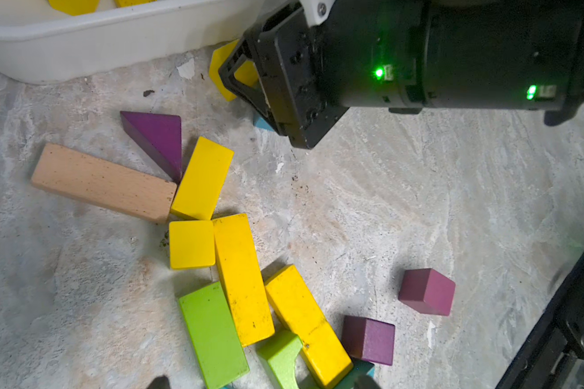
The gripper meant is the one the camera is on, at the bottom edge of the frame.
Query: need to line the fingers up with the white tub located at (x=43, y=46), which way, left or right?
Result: Hmm, left.
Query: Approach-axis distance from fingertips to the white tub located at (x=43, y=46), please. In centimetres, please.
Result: 13.8 centimetres along the approach axis.
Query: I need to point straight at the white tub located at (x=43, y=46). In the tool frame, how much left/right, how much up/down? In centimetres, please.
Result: Move 12.9 centimetres to the left and 9.2 centimetres up.
